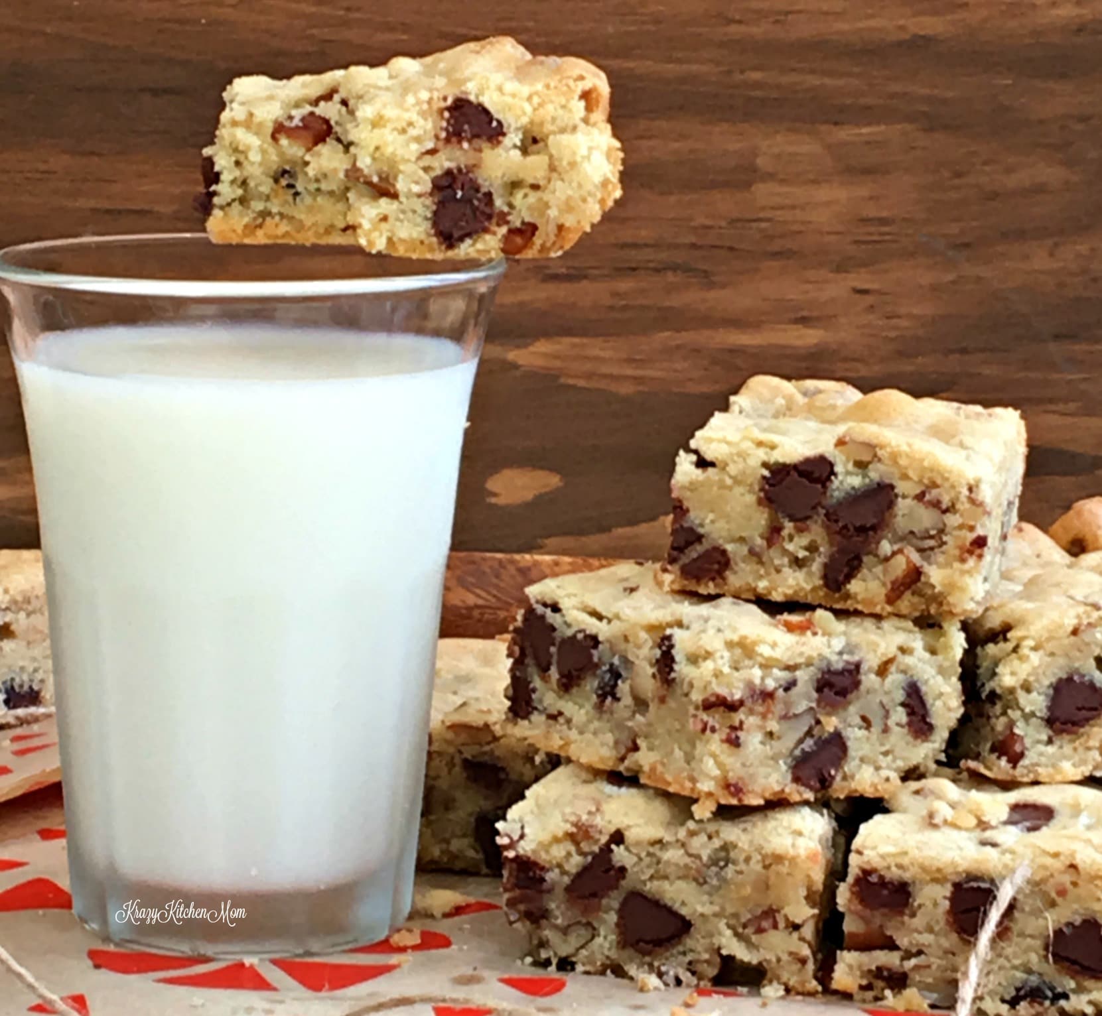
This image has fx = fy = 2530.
> Where along the depth axis is the blondie bar at pixel (731, 689), counting from the camera?
a: 25.8 centimeters b: 38.0 centimeters c: 11.8 centimeters d: 17.5 centimeters
b
> How much jaw opening does the chocolate chip at pixel (460, 207) require? (Unit: cm)
1.1 centimeters
> Along its longest axis, how long is the blondie bar at pixel (731, 689)?
a: 21.2 centimeters b: 4.0 centimeters c: 6.9 centimeters d: 12.1 centimeters
c
> Next: overall length of the glass base.
a: 7.8 centimeters b: 3.1 centimeters c: 5.0 centimeters d: 12.4 centimeters
c
